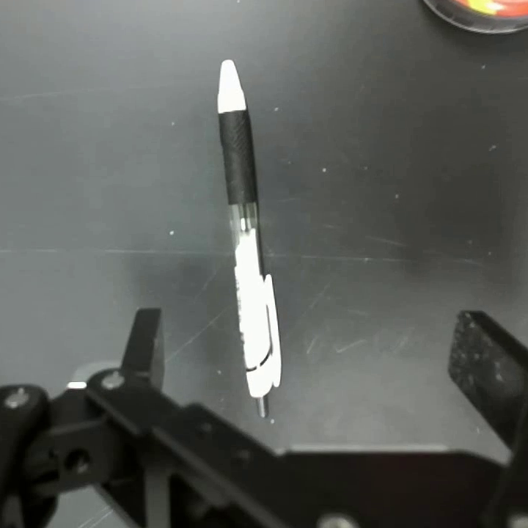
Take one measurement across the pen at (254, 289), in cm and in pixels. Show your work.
Real size ≈ 14.2 cm
Opposite edges: (230, 60), (267, 413)
Size in the image = √((267 − 230)² + (413 − 60)²) = 355 px
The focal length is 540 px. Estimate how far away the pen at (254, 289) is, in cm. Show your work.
Distance = focal length × real size ÷ size in the image = 540 × 14.2 ÷ 355 = 21.6 cm
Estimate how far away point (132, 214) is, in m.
0.222
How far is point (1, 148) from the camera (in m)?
0.227
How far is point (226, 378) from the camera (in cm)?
22.5
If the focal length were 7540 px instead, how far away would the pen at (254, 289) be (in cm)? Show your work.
Distance = focal length × real size ÷ size in the image = 7540 × 14.2 ÷ 355 = 301.6 cm
